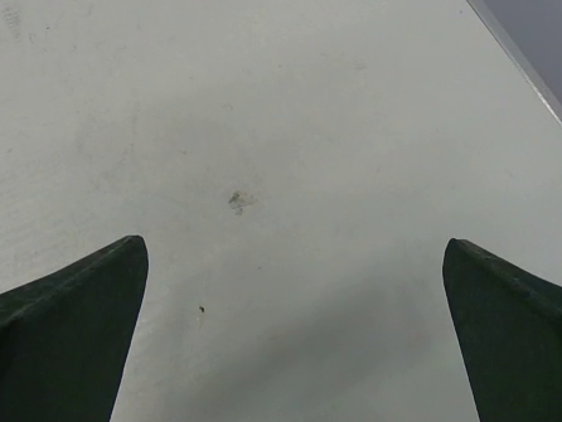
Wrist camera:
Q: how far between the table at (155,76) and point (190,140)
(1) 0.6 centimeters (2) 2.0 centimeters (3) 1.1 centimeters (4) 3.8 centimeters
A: (4) 3.8 centimeters
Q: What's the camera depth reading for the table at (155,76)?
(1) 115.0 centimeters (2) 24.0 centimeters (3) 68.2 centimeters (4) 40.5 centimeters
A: (2) 24.0 centimeters
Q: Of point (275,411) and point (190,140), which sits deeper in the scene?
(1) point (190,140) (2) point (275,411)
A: (1) point (190,140)
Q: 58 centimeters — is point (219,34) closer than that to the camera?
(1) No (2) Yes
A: (2) Yes
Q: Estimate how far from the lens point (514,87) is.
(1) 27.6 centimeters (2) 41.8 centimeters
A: (1) 27.6 centimeters
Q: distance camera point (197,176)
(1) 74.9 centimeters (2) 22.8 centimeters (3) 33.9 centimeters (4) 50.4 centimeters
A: (2) 22.8 centimeters
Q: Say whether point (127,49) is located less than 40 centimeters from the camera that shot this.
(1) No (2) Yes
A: (2) Yes
